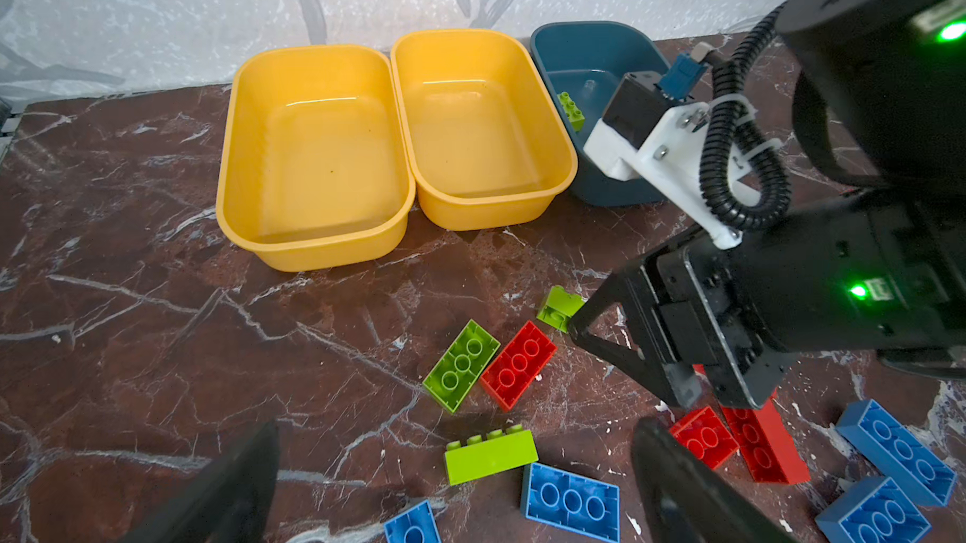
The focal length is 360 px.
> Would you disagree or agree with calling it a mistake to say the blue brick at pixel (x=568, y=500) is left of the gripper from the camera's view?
Agree.
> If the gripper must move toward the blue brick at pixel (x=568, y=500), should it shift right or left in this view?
Right.
